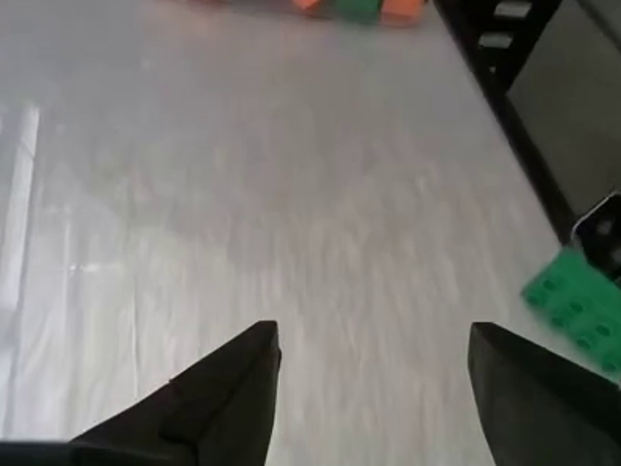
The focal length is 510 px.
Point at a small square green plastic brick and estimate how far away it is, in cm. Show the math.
Position in the image: (574, 297)
Edge pixels: (574, 341), (618, 288)
Apparent size = √((618 - 574)² + (341 - 288)²) = 69 px
True size ≈ 3.5 cm
Distance from the camera = focal length · true size / apparent size = 510 · 3.5 / 69 = 25.9 cm
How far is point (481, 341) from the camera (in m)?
0.096
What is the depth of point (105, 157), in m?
0.286
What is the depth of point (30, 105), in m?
0.297
